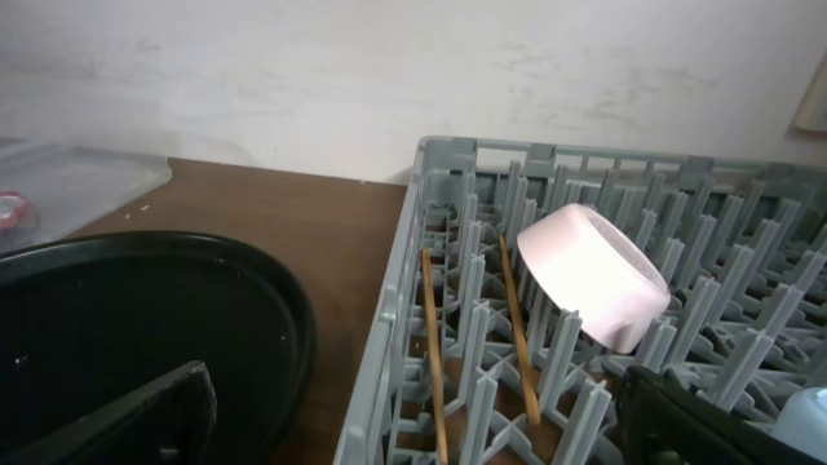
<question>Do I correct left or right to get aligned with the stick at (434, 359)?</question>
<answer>Right</answer>
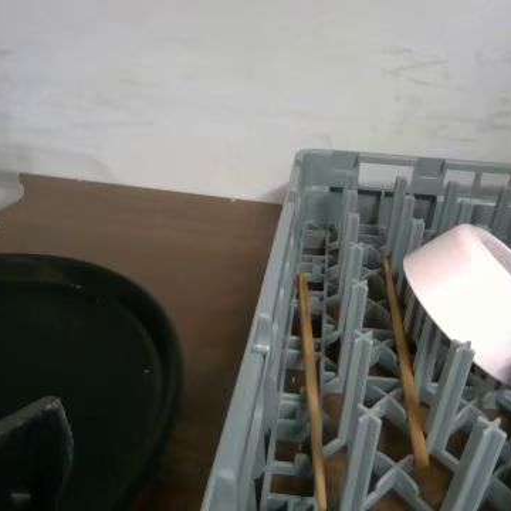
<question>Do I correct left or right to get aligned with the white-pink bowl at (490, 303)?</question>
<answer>Right</answer>
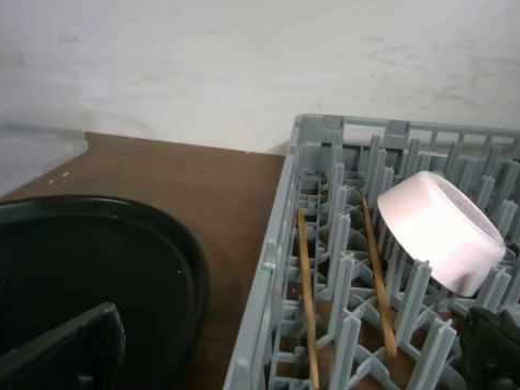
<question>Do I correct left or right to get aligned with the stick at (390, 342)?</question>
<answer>Right</answer>
